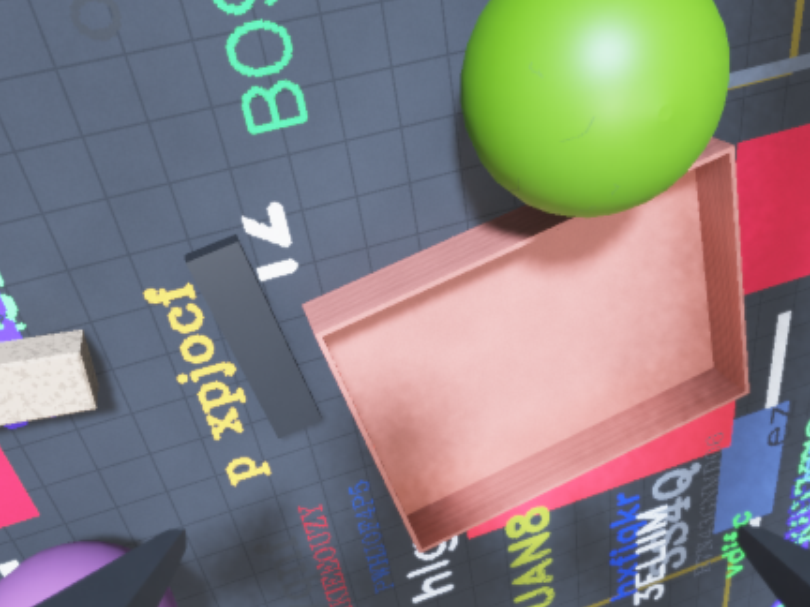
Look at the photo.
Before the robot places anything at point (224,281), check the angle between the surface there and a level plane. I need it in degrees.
~0°
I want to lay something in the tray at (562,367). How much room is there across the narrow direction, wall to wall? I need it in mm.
~95 mm
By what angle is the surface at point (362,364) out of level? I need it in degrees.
~0°
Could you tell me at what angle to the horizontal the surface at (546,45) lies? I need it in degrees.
~52°
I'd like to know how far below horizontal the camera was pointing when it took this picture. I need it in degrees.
~59°
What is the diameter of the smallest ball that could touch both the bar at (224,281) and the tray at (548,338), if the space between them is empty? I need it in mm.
~9 mm
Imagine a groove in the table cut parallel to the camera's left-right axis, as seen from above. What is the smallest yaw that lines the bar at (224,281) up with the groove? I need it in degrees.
~73°
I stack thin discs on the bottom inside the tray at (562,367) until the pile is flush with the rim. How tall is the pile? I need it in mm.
~18 mm
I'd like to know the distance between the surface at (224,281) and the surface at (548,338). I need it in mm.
~111 mm
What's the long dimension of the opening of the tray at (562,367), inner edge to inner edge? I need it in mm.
~131 mm
